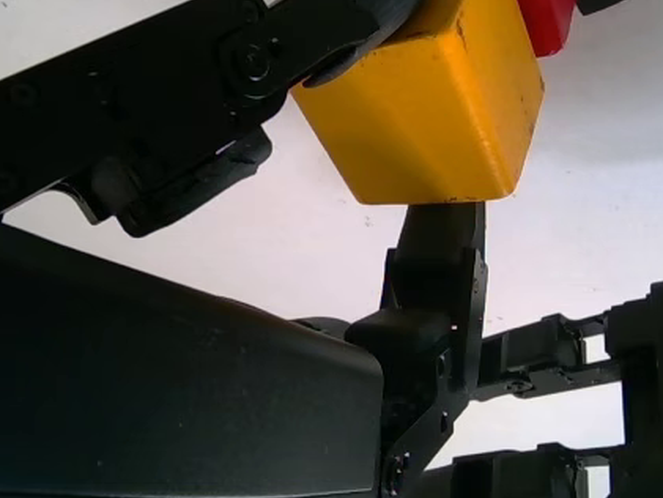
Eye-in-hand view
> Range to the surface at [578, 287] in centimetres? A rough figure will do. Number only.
34
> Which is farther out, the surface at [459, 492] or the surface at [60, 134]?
surface at [459, 492]
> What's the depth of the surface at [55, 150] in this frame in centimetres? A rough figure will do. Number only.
8
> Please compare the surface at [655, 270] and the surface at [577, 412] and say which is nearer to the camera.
surface at [655, 270]
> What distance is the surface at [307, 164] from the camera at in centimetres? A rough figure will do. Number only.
34
